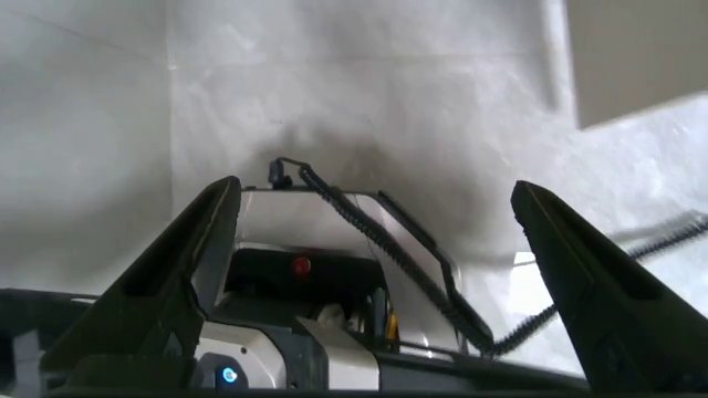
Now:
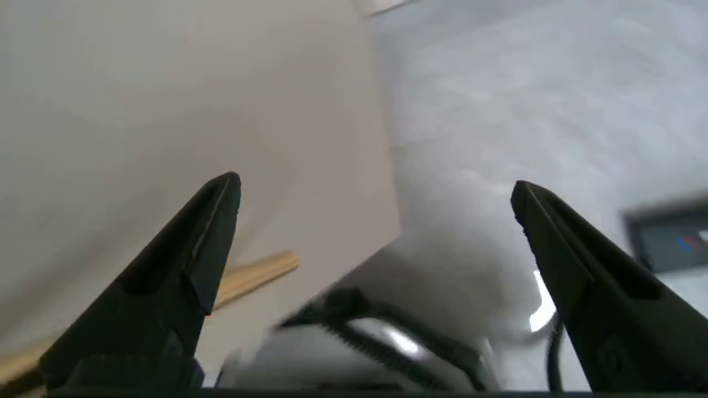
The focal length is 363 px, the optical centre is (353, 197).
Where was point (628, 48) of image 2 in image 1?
out of view
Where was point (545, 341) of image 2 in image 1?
hidden
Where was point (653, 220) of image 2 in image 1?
out of view
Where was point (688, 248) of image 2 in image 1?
out of view
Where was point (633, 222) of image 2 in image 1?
out of view
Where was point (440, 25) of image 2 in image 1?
out of view
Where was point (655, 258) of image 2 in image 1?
out of view
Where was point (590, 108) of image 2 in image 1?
out of view
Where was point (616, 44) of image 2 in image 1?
out of view
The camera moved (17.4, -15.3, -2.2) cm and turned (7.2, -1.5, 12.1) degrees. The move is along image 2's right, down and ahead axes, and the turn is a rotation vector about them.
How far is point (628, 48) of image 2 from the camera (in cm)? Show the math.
In image 1: out of view, so can't triangulate
Depth ≈ 62.8 cm
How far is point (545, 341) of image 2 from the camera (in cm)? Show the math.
In image 1: hidden, so can't triangulate
Depth ≈ 65.6 cm
